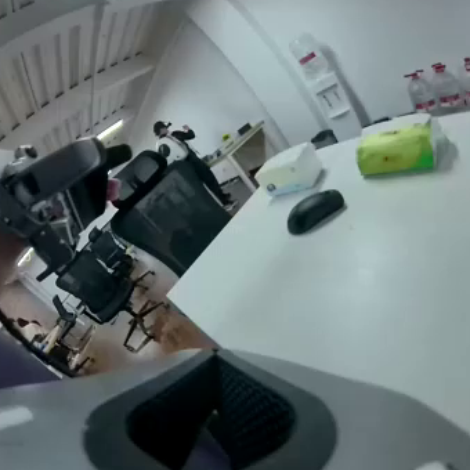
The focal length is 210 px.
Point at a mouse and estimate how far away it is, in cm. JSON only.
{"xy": [315, 210], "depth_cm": 34.0}
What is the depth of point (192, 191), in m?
1.111
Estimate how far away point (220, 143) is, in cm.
361.9
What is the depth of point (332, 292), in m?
0.235
